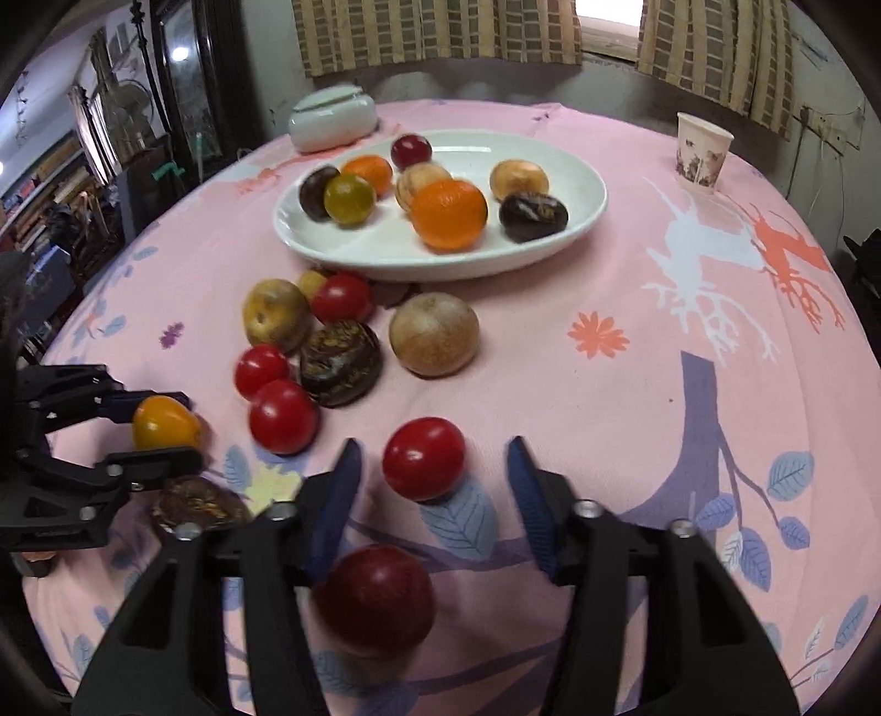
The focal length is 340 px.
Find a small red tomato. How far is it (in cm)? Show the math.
Pixel: (423, 457)
Endpoints: (382, 470), (466, 447)
Size in pixels = sqrt((466 - 382)**2 + (470 - 447)**2) = 87 px
Real size ~ 3.0 cm
Distance from the camera = focal length * real size / size in pixels = 340 * 3.0 / 87 = 11.7 cm
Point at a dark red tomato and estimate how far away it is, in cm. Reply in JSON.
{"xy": [375, 598], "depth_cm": 7.6}
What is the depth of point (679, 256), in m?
0.196
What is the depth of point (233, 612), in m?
0.094
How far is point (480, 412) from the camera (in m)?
0.145
